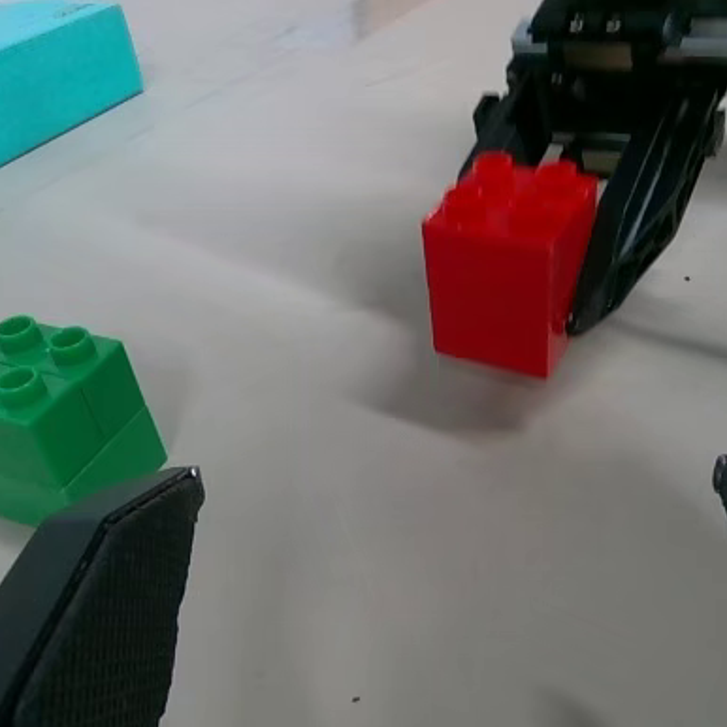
The estimated width of the red cube is 0.035 meters.
The estimated depth of the red cube from the camera is 0.151 meters.
